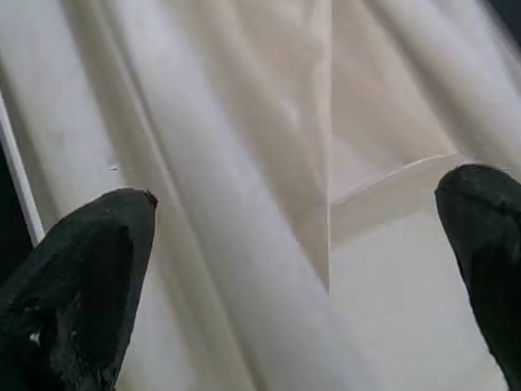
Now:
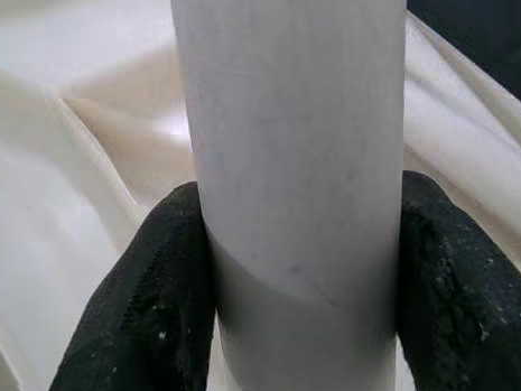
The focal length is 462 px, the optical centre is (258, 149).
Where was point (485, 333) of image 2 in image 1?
on the gripper
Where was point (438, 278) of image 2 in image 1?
on the gripper
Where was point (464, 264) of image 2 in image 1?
on the gripper
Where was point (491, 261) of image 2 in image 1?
on the gripper
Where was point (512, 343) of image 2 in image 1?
on the gripper
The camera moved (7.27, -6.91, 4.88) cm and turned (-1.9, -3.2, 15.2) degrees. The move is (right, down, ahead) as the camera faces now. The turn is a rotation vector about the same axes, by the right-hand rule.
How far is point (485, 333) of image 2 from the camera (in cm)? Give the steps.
In image 1: it moves with the camera, so can't triangulate
Depth by eye ≈ 5.7 cm
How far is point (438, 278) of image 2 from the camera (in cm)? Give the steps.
In image 1: it moves with the camera, so can't triangulate
Depth by eye ≈ 6.5 cm
